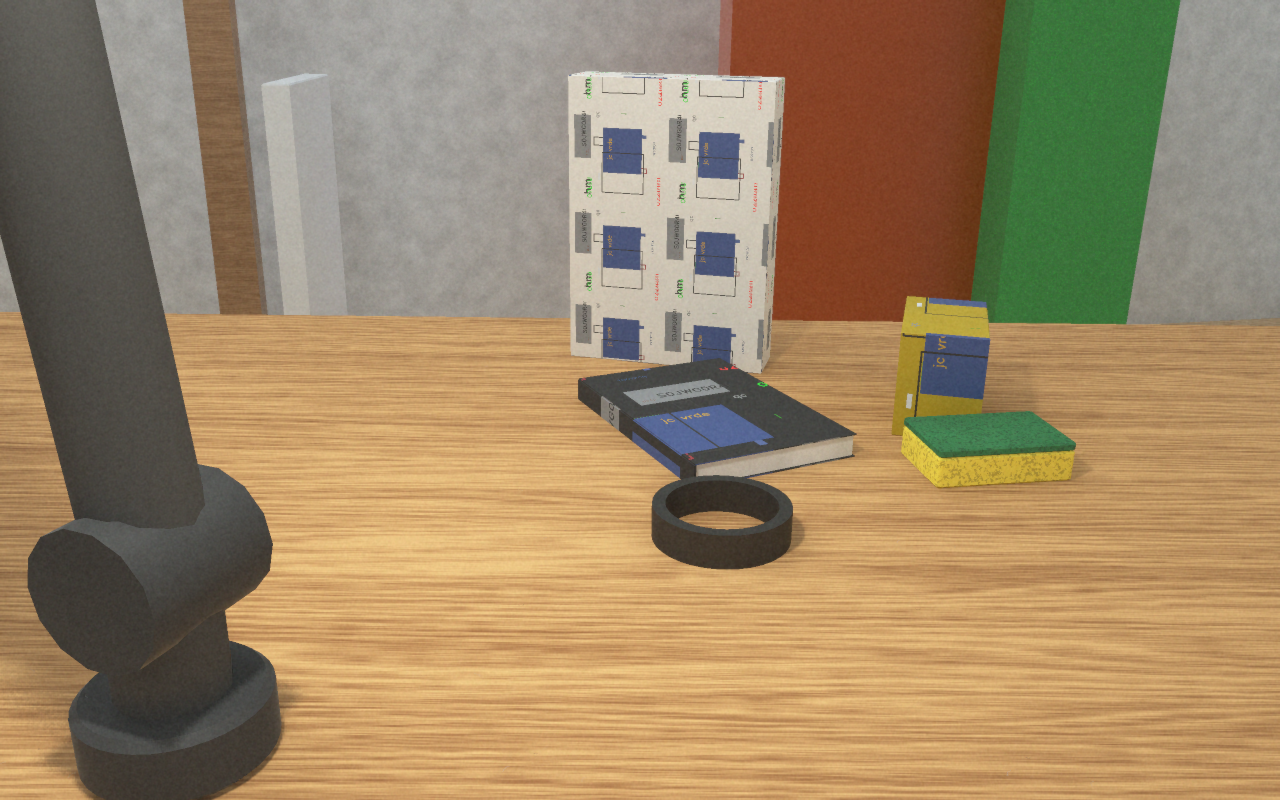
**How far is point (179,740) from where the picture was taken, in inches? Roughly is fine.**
19 inches

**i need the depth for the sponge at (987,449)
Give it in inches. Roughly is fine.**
32 inches

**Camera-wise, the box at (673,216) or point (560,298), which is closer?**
the box at (673,216)

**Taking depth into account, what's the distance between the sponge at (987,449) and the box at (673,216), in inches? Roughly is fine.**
15 inches

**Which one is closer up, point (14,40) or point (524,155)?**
point (14,40)

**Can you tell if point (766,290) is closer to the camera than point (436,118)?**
yes

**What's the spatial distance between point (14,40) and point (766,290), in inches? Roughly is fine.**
29 inches

